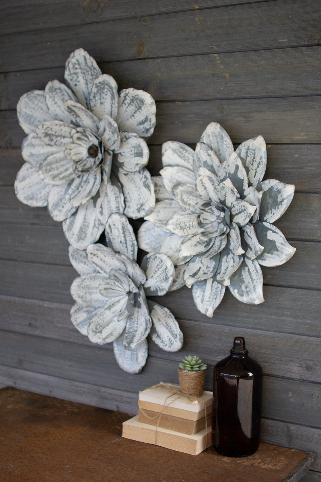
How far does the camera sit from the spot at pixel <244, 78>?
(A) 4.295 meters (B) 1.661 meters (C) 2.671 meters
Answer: B
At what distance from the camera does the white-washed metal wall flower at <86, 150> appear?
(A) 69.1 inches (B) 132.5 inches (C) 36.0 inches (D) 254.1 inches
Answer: A
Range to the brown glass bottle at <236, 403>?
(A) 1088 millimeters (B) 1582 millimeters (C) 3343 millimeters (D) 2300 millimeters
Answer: B
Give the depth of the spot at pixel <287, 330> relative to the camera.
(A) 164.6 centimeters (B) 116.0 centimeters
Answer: A
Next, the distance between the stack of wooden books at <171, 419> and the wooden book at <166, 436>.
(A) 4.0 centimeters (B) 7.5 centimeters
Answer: A
